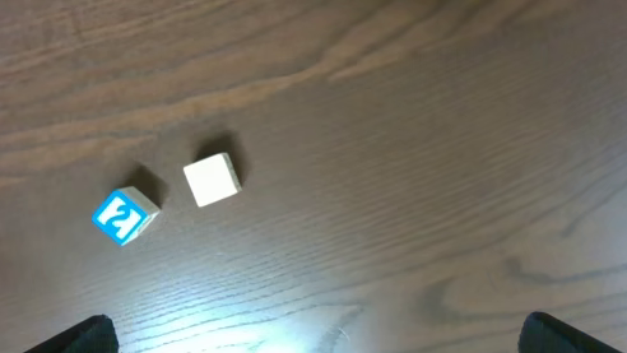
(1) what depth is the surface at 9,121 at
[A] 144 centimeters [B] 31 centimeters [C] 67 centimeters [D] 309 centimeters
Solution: [B] 31 centimeters
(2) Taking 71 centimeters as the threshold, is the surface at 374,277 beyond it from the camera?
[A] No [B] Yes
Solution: [A] No
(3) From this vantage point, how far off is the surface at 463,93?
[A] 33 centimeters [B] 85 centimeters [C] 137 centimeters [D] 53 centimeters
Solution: [A] 33 centimeters
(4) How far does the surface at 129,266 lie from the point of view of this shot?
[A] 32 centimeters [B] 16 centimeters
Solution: [A] 32 centimeters
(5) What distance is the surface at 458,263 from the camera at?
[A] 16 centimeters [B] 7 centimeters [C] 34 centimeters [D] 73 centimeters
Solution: [C] 34 centimeters
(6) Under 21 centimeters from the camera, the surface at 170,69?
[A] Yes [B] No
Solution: [B] No
